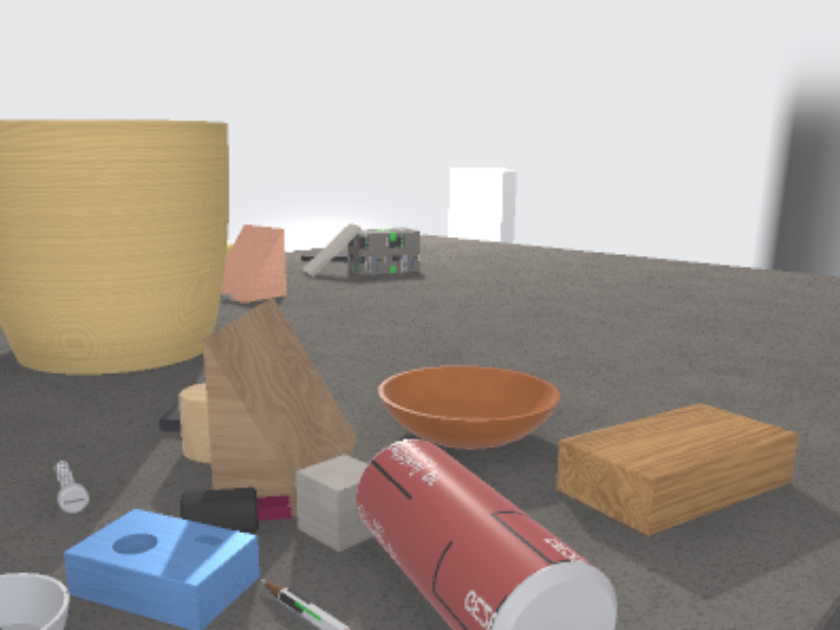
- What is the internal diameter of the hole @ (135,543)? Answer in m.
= 0.02
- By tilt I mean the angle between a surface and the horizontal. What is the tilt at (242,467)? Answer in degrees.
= 90
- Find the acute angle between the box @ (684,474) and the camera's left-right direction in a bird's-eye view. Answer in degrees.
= 35
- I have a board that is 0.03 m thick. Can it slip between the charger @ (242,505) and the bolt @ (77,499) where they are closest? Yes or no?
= yes
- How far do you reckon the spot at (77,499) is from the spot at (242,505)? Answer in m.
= 0.10
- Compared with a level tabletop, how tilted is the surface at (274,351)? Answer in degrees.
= 60
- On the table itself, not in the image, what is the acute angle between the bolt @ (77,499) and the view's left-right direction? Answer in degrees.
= 59
